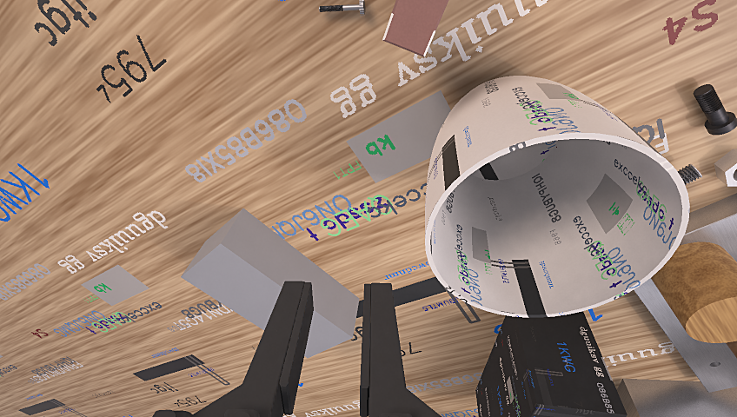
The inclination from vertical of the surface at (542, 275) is 1 degree.
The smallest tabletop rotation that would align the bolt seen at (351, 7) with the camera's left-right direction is 3 degrees.
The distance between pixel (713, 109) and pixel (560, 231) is 4.0 inches.
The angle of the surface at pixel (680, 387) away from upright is 0 degrees.
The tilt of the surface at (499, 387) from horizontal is 90 degrees.
